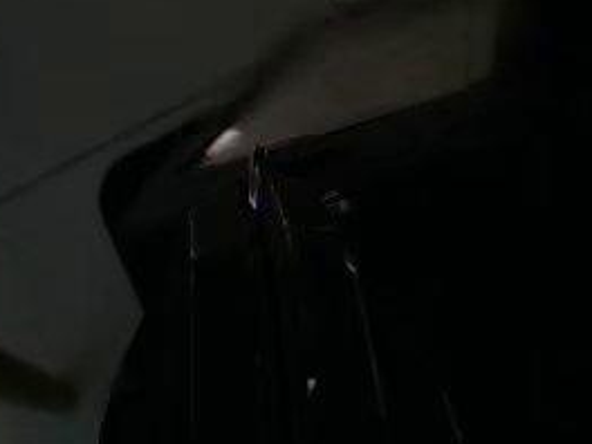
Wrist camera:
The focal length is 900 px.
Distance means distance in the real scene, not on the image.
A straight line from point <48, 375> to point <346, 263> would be 0.703 metres long.
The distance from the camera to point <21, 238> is 0.792 metres.
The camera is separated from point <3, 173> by 0.798 metres.
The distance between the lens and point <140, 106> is 0.790 metres.
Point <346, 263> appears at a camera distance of 0.085 metres.
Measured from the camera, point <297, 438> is 0.074 metres away.
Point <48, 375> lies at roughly 0.746 metres from the camera.
